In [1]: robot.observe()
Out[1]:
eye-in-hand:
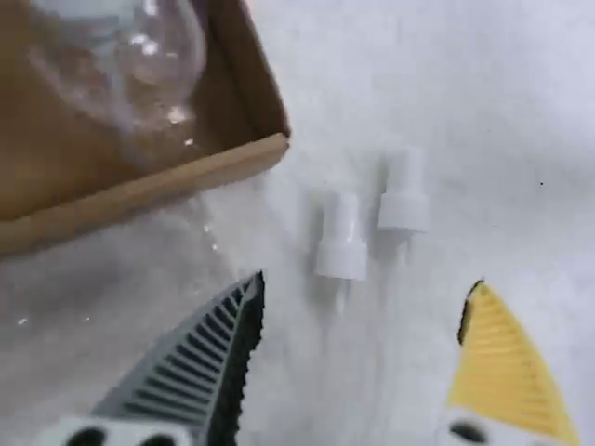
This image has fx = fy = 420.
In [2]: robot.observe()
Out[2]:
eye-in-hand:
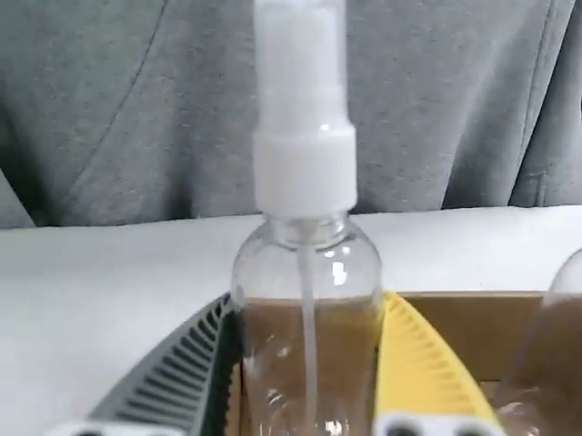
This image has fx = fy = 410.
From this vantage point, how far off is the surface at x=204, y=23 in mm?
257
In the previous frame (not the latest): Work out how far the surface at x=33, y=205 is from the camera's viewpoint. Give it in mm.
163
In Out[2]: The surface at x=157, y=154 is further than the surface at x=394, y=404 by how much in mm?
224
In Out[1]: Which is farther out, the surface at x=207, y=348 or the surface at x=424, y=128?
surface at x=424, y=128
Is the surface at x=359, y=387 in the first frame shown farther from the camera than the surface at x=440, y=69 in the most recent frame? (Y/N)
N
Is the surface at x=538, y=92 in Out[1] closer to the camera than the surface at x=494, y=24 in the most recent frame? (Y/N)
Y
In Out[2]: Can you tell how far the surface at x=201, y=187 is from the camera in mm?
329
